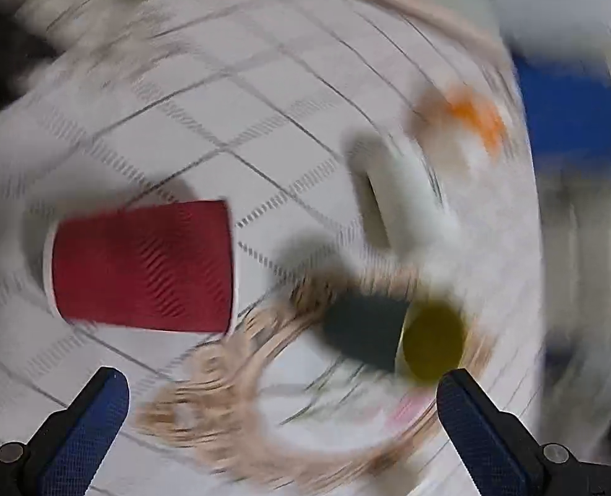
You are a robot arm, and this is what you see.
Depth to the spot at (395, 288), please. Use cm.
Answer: The camera is 34.7 cm from the spot at (395, 288).
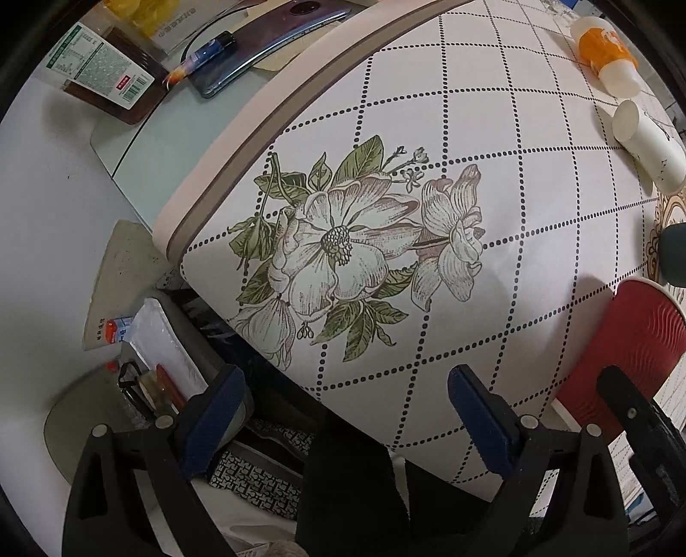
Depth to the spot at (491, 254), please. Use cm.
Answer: The camera is 14.4 cm from the spot at (491, 254).
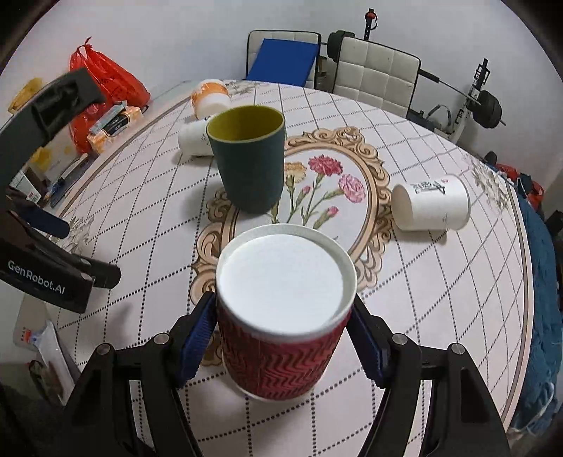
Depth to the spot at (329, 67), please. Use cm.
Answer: The camera is 147.1 cm from the spot at (329, 67).
